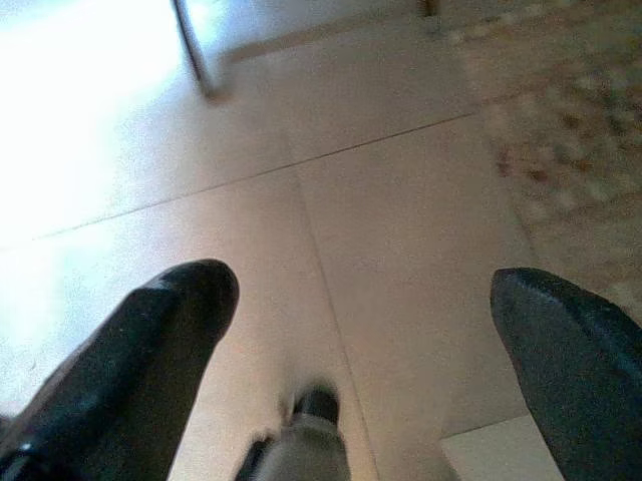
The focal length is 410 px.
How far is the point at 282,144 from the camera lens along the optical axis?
0.694m

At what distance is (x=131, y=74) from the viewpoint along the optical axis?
28.68 inches

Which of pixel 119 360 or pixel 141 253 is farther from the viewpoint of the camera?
pixel 141 253

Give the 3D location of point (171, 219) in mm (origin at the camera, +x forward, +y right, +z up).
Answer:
(686, -254, 28)

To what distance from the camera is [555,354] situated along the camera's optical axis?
77mm

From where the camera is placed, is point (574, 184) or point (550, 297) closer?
point (550, 297)

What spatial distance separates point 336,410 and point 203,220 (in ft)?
1.234

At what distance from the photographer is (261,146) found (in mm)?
695

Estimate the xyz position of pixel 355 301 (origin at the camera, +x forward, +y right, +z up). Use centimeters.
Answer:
(65.8, 5.6, -10.5)

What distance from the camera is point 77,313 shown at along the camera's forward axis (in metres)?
0.674

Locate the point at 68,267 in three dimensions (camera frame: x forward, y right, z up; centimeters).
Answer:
(68.5, -42.8, -5.2)

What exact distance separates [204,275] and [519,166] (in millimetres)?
710

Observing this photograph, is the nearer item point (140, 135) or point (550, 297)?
point (550, 297)

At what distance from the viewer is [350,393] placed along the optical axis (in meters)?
0.642

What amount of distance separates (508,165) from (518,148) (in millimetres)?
36

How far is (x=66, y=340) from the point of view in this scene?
0.669m

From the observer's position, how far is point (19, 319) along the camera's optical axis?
677 millimetres

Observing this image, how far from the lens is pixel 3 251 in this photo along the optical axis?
0.695m

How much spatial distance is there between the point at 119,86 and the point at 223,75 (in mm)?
190

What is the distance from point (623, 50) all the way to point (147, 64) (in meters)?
0.881

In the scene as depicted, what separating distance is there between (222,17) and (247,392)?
654 millimetres
